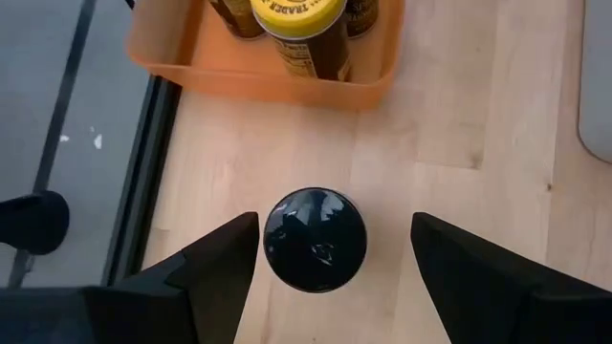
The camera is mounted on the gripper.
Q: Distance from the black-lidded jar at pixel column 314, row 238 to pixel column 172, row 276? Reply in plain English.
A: 2.8 in or so.
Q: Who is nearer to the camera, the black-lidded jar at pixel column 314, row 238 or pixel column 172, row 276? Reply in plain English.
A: That's pixel column 172, row 276.
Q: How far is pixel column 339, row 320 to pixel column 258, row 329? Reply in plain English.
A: That's roughly 2.5 in.
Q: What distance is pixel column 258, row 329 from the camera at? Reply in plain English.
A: Looks like 9.2 in.
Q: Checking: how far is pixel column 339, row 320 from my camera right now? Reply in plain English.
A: The depth is 8.9 in.
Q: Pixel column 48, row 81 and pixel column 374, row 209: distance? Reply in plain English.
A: Straight line: 61.1 in.
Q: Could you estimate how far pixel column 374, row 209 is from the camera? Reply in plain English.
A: Estimated at 9.1 in.
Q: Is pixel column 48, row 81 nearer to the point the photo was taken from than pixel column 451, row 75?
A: No.
